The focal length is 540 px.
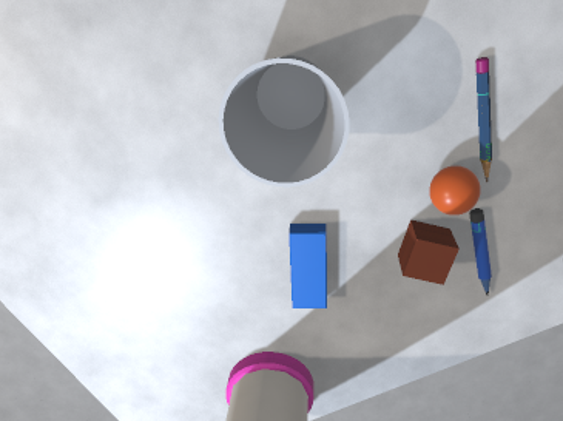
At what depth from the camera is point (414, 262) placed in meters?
0.441

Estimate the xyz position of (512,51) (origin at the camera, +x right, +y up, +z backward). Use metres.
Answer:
(0.172, 0.118, -0.401)

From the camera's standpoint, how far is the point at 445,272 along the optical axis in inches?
17.41

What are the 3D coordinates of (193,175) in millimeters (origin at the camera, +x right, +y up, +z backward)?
(-74, 30, -461)

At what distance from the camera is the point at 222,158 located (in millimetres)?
453

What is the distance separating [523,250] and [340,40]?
0.244 metres

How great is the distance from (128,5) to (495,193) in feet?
1.063

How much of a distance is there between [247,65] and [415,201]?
0.582 ft

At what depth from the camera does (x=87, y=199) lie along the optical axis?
0.478 meters

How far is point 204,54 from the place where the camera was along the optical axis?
41.9cm

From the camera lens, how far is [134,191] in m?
0.472

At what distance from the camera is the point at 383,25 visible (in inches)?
15.77

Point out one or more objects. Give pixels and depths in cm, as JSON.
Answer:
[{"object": "block", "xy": [428, 252], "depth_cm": 43.6}, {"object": "ball", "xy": [454, 190], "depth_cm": 41.0}, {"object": "marker", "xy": [480, 247], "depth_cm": 45.8}, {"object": "pencil", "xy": [483, 113], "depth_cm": 41.2}, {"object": "cup", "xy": [284, 122], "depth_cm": 43.2}]

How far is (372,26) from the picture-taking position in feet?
1.317

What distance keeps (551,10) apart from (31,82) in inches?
15.54
